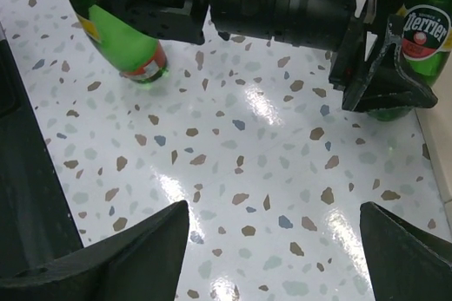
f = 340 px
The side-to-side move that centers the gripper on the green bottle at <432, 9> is 118 mm right.
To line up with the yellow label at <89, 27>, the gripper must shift left.
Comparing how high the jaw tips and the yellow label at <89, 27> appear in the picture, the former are lower.
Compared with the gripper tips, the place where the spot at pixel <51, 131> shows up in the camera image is higher.
